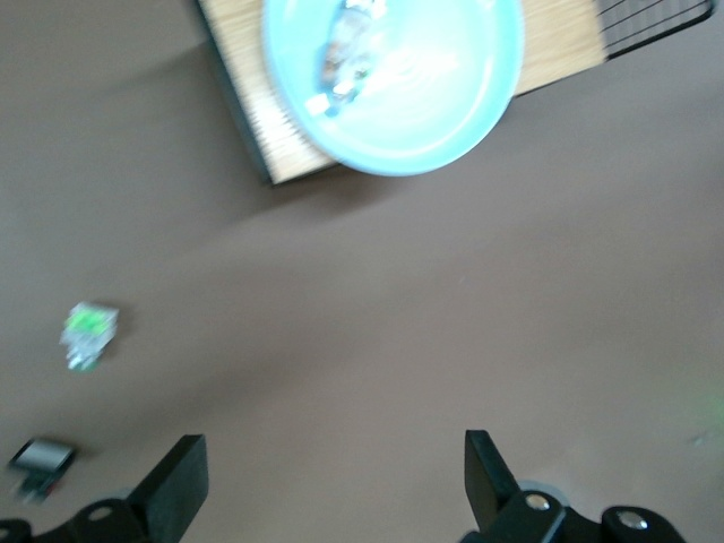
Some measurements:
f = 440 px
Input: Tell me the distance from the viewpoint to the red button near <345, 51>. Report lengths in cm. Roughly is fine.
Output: 28 cm
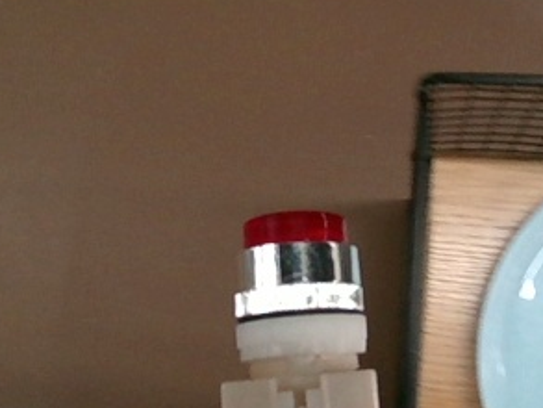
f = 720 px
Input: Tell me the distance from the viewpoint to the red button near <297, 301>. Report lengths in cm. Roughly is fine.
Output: 14 cm
